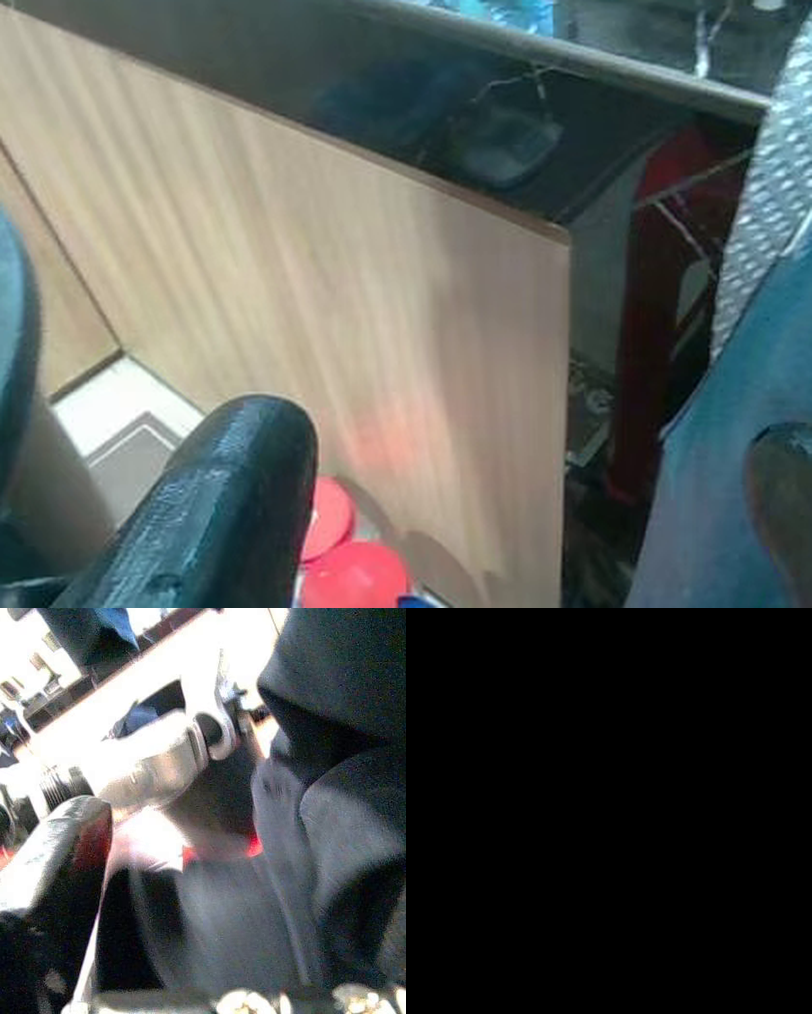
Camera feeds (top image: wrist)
farther one between the surface at (451,539) and the wood cabinet at pixel (287,265): surface at (451,539)
the wood cabinet at pixel (287,265) ↔ the surface at (405,377) distance (cm): 14.5
measured distance the surface at (425,246) to the surface at (795,54) (cm): 31.6
range to the surface at (169,340) (cm): 115.2
camera range to the surface at (795,54) (cm): 21.7
